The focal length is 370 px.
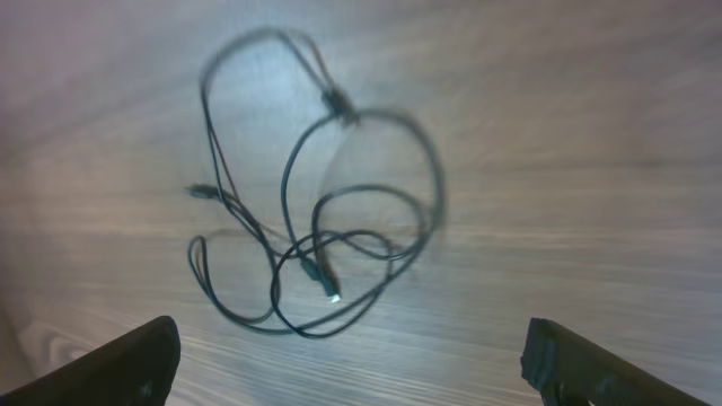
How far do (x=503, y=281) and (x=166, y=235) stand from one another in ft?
1.172

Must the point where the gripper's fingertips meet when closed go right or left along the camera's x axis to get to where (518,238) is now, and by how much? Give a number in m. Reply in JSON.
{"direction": "right", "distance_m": 0.108}

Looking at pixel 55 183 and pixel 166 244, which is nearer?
pixel 166 244

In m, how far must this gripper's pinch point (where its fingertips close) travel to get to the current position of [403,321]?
0.222

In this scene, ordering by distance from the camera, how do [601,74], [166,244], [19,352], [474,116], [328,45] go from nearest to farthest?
[601,74] → [474,116] → [328,45] → [166,244] → [19,352]

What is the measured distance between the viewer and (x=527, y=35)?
0.210m

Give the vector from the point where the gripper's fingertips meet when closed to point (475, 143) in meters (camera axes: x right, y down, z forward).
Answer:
(0.078, -0.073, 0.145)

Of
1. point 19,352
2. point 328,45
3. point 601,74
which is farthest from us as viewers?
point 19,352

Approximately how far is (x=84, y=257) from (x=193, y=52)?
1.227ft

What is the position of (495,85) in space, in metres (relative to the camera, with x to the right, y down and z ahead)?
(0.085, -0.072, 0.225)

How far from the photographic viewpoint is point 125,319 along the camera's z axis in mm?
511

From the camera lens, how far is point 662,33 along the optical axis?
185mm

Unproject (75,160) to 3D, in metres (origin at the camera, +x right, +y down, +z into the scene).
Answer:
(-0.355, -0.052, 0.455)

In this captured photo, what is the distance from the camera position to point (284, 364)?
0.385 metres

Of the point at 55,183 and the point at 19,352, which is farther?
the point at 19,352

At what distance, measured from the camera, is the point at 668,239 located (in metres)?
0.207

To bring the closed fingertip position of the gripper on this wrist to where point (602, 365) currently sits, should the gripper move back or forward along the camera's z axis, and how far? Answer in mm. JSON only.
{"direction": "back", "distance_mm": 27}

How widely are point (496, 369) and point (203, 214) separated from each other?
0.305 m

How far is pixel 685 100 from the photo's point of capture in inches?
7.39

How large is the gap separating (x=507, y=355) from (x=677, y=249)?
13.0 cm

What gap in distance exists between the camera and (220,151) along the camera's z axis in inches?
13.43

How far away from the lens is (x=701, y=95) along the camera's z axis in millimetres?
185

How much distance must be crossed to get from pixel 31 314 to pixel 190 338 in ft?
1.451

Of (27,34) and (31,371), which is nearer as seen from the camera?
(27,34)

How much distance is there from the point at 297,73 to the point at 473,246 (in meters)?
0.185

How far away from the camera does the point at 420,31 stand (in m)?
0.235

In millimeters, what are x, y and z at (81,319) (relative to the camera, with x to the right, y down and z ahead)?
(-437, 187, 574)
